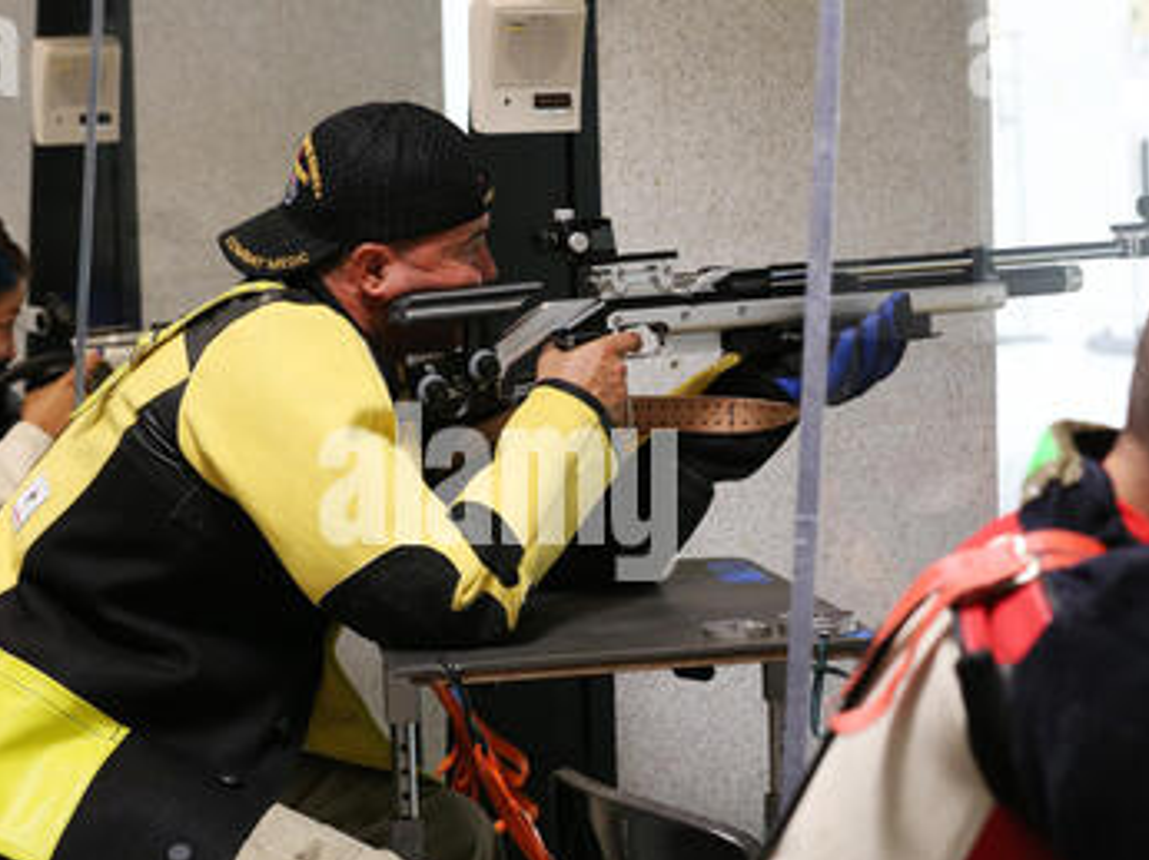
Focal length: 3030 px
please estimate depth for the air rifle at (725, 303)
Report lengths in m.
about 3.305 metres
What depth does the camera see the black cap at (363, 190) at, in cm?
about 327.6 centimetres
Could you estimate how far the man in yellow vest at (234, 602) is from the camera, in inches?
about 123.7 inches
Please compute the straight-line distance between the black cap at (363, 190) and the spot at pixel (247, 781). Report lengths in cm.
about 65.4 centimetres
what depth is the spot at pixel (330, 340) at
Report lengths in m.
about 3.081 metres
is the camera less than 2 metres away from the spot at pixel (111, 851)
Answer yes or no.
no
